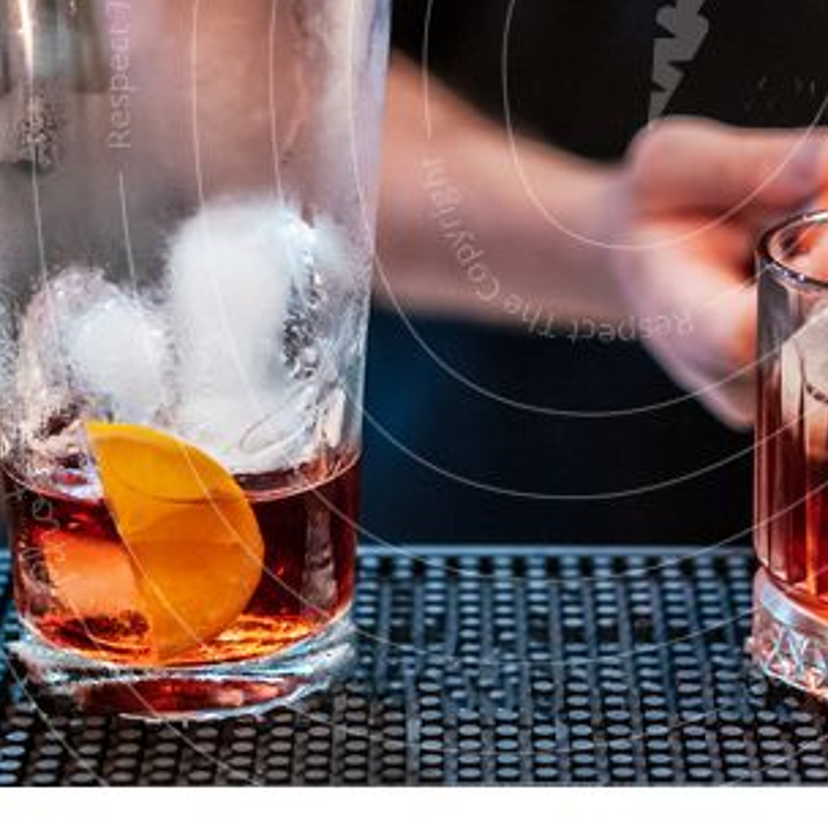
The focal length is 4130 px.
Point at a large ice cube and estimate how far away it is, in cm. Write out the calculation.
Location: (251, 333)
Edges: (243, 200), (257, 469)
Size in the image = √((257 − 243)² + (469 − 200)²) = 269 px
Physical size ≈ 5.7 cm
Distance from the camera = focal length × physical size / size in the image = 4130 × 5.7 / 269 = 87.5 cm
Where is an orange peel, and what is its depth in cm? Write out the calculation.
Location: (178, 532)
Edges: (132, 426), (221, 633)
Size in the image = √((221 − 132)² + (633 − 426)²) = 225 px
Physical size ≈ 4.7 cm
Distance from the camera = focal length × physical size / size in the image = 4130 × 4.7 / 225 = 86.3 cm
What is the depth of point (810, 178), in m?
1.062
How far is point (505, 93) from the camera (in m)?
1.154
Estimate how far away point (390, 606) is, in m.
0.935
